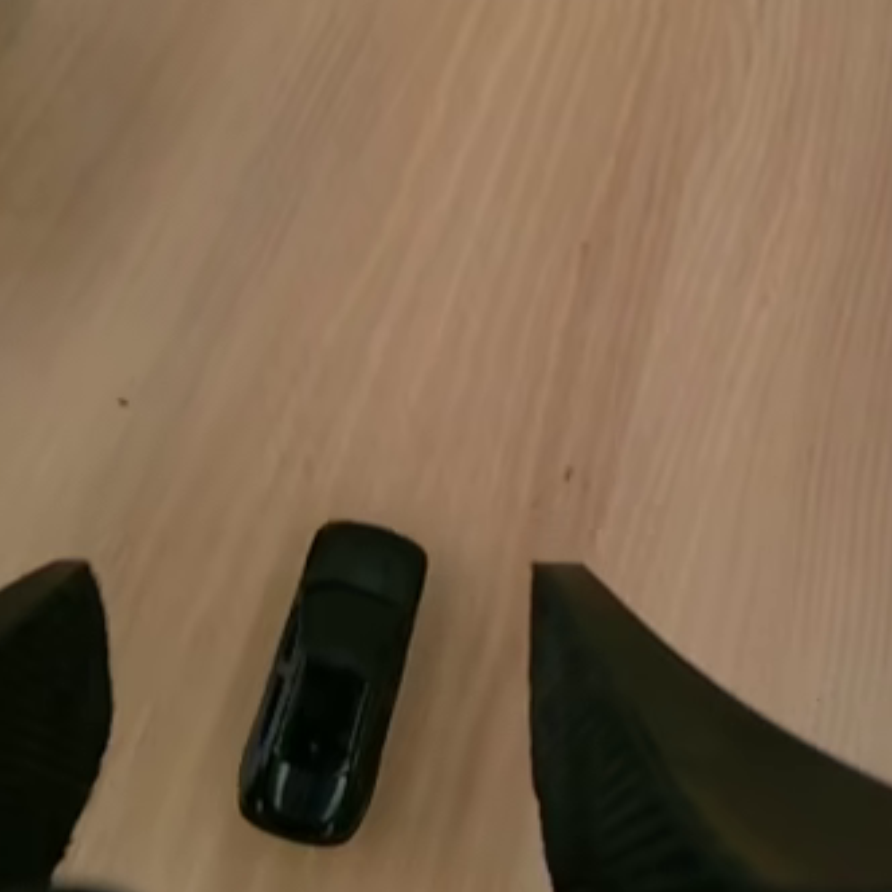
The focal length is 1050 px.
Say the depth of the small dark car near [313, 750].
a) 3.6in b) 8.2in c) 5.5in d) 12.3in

b)

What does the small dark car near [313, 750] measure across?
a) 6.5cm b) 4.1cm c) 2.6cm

c)

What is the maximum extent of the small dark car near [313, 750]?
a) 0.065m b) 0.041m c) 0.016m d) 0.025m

a)

